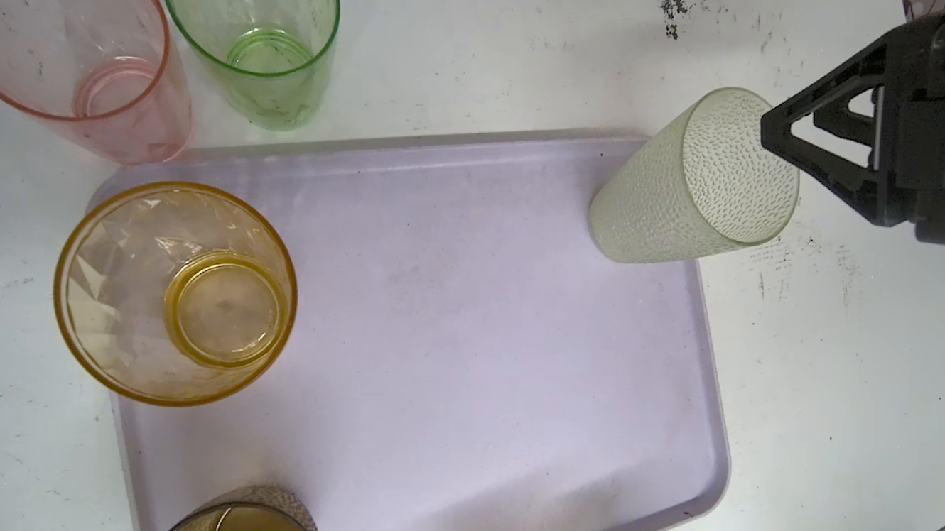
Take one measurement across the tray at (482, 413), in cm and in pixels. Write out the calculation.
Physical size ≈ 38.4 cm
Edges: (118, 427), (707, 336)
Size in pixels = √((707 - 118)² + (427 - 336)²) = 596 px
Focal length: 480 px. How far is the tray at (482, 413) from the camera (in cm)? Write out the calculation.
Depth = focal length × physical size / size in pixels = 480 × 38.4 / 596 = 30.9 cm
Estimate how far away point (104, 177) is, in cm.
26.0
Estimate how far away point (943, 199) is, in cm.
15.9
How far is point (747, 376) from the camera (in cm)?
39.2
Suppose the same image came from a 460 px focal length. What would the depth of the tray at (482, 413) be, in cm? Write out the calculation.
Depth = focal length × physical size / size in pixels = 460 × 38.4 / 596 = 29.6 cm
